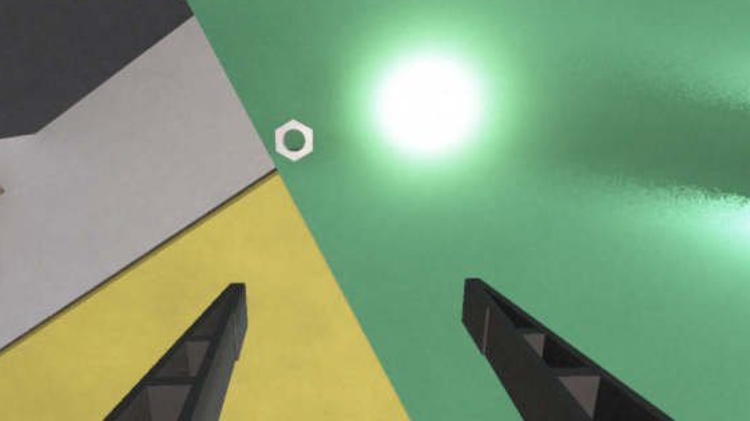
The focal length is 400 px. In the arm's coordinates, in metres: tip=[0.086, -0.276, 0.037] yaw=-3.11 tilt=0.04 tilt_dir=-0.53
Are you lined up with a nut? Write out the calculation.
Nut: pixel (286, 147)
Going straight down, the gripper lands at: (342, 195)
Gap right in the image ≈ -0.031 m
Gap up in the image ≈ 0.029 m
Image right, in the arm's axes = (cos(yaw), sin(yaw)) = (cos(-3.11), sin(-3.11)) = (-1.000, -0.032)
Image up, in the arm's axes = (-sin(yaw), cos(yaw)) = (0.032, -1.000)
Move = gap right * image right + gap up * image up = -0.031 * (-1.000, -0.032) + 0.029 * (0.032, -1.000) = (0.032, -0.028) m
Goal = tip + move = (0.086, -0.276) + (0.032, -0.028) = (0.118, -0.304) m
Length of the move = sqrt(0.032^2 + (-0.028)^2) = 0.043 m
Lined up (within 0.02 m)? 0.043 >= 0.02, so no
